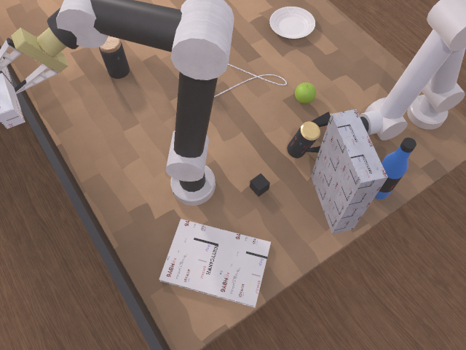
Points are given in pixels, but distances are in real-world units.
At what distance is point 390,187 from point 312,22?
67.1 centimetres

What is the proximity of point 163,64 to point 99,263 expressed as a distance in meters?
1.01

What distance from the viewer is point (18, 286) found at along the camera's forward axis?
6.117ft

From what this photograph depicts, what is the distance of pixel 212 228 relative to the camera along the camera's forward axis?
1.08 m

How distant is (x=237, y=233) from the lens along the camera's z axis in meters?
1.07

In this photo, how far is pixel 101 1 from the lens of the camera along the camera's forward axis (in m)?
0.73

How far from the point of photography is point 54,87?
1326mm

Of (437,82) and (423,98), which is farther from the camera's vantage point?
(423,98)

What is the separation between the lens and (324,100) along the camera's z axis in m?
1.29

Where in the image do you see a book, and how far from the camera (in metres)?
(216,262), 1.035 metres

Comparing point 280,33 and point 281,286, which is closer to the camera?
point 281,286

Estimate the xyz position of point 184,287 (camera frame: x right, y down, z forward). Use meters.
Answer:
(-0.118, 0.274, 1.021)

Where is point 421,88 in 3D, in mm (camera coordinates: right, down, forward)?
(473, -216, 1049)

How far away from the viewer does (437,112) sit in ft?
3.95

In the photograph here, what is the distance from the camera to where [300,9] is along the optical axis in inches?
57.60

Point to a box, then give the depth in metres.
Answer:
[346, 171], 0.896 metres

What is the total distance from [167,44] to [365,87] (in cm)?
82.6

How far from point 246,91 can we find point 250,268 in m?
0.57

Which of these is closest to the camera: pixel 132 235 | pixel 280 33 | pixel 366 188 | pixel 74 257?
pixel 366 188
